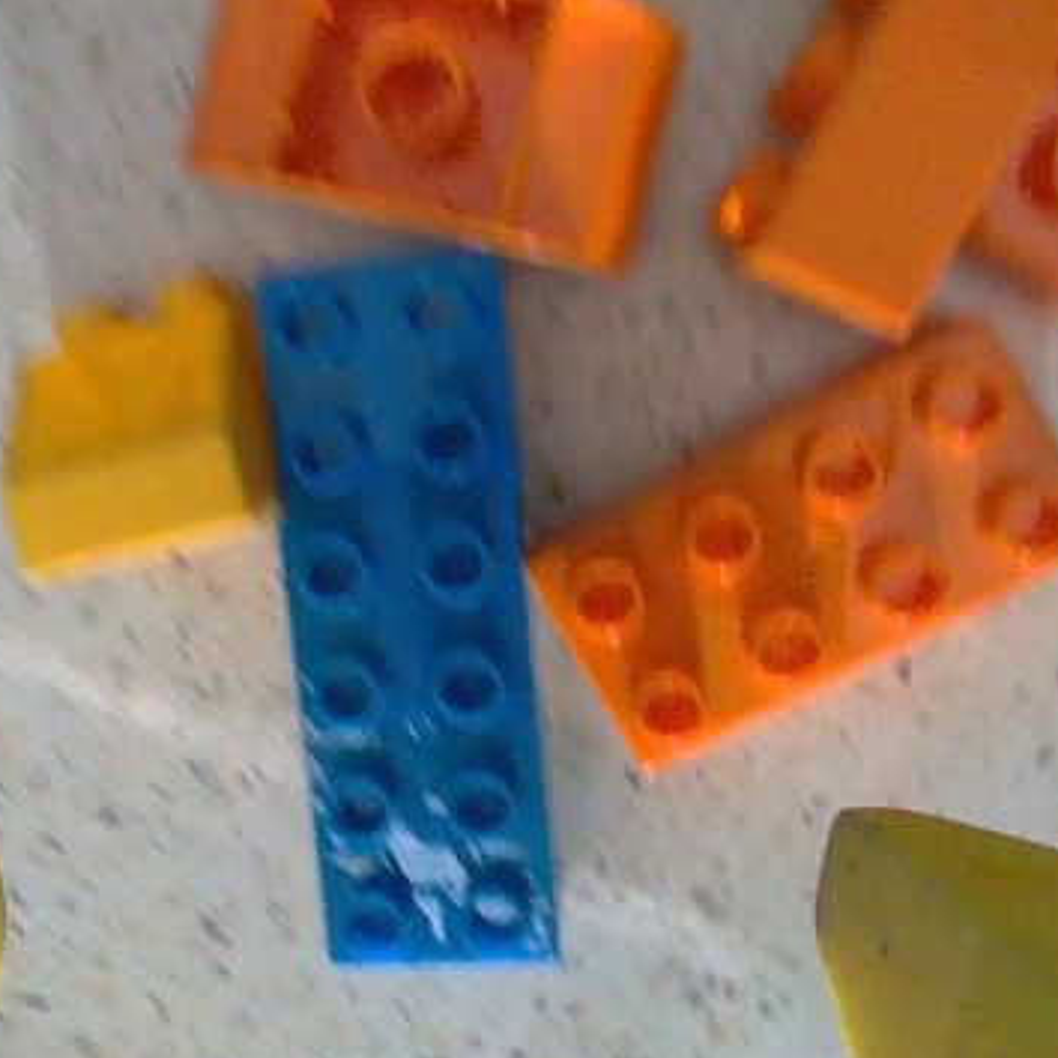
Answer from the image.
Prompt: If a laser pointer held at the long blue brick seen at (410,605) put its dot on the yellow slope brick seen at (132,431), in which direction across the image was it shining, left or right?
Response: left

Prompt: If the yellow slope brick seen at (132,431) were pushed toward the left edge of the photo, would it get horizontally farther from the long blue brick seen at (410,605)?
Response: yes

